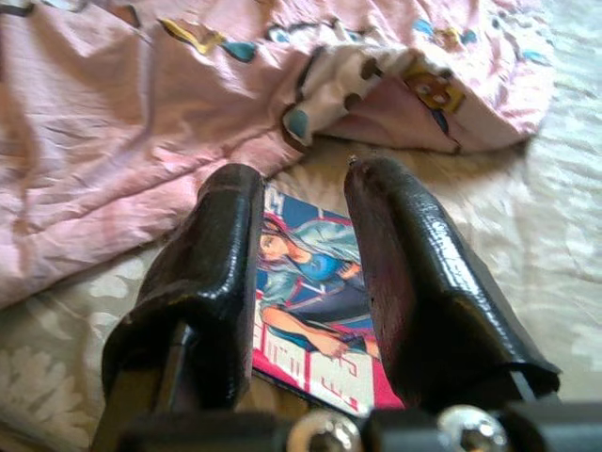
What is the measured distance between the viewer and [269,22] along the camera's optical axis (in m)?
0.490

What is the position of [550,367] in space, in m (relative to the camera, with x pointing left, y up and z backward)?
(-0.044, -0.025, -0.065)

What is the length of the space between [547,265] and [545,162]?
0.148 m

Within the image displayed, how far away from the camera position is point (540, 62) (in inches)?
21.10

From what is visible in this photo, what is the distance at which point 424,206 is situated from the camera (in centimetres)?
7.0

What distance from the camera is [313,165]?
0.358 m

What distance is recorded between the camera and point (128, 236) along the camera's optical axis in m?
0.274

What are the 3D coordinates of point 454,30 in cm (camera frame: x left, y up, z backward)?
(-23.2, 28.2, -55.5)

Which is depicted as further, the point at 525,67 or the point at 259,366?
the point at 525,67

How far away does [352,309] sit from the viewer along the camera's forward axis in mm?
260

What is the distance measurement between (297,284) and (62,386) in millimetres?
162

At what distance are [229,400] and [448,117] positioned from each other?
0.358 meters

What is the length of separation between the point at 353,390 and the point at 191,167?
21.4cm

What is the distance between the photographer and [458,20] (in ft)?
1.939

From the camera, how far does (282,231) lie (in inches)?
11.67

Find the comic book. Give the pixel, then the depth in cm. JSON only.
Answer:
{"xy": [310, 300], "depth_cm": 26.1}

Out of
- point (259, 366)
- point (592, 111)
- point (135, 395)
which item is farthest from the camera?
point (592, 111)
